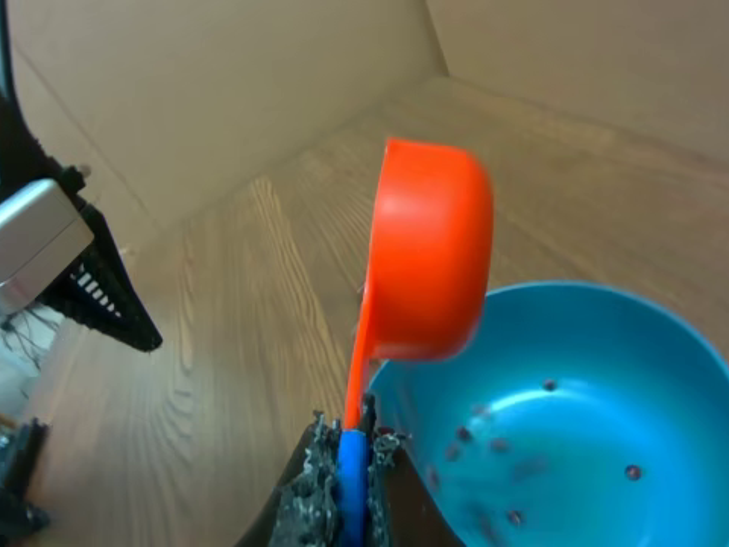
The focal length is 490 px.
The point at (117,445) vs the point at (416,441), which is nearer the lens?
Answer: the point at (416,441)
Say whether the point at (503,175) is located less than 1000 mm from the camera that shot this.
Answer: yep
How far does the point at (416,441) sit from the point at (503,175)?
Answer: approximately 377 mm
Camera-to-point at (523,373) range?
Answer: approximately 291 mm
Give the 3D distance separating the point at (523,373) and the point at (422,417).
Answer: approximately 65 mm
